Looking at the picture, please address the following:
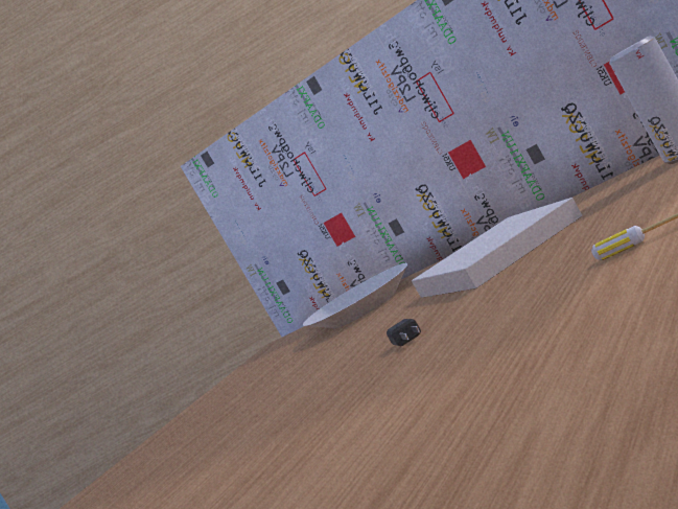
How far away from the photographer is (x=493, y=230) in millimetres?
1007

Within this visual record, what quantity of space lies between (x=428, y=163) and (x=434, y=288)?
315mm

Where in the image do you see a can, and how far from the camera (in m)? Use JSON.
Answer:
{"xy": [659, 100], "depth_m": 0.887}

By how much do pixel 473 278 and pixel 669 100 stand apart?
284 millimetres

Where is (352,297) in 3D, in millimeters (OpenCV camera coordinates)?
(20, 63, 1229)

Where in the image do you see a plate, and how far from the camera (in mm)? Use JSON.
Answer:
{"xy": [360, 305], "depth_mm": 1092}

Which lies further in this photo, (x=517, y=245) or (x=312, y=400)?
(x=517, y=245)

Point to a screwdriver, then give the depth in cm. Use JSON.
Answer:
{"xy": [634, 235], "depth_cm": 66.4}

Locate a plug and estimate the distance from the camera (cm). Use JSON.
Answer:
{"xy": [403, 331], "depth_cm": 80.1}

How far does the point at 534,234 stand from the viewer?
0.894 meters

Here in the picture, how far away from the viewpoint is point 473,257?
2.949 feet

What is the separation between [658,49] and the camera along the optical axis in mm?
888

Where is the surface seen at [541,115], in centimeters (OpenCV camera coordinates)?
(27.1, -18.6, 111.7)

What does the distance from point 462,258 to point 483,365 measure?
35.1 centimetres

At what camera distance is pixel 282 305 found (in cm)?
142.7

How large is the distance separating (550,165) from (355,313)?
331 mm

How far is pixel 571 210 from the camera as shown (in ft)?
2.994

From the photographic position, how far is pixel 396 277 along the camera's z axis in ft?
3.634

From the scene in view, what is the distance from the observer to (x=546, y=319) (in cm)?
61.4
